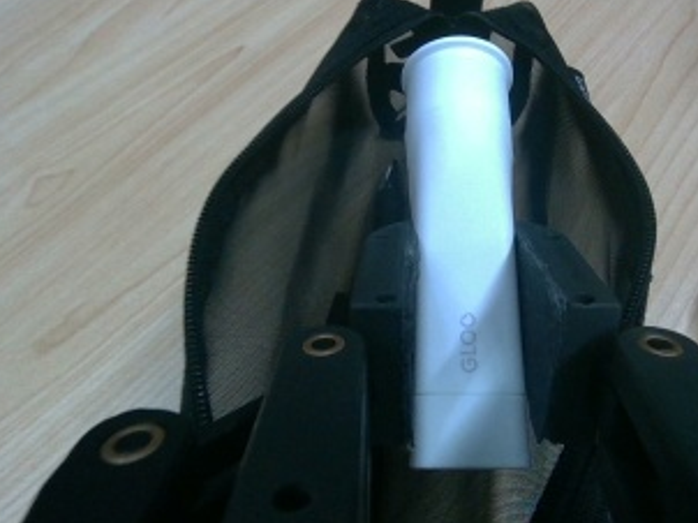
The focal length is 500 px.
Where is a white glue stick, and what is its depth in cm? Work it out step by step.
Pixel: (458, 237)
Edges: (418, 253), (513, 251)
Span in pixels = √((513 − 418)² + (253 − 251)²) = 95 px
True span ≈ 1.8 cm
Distance = focal length × true span ÷ span in pixels = 500 × 1.8 ÷ 95 = 9.5 cm
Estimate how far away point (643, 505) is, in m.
0.062
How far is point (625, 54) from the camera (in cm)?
23.7
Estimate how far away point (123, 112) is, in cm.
21.7
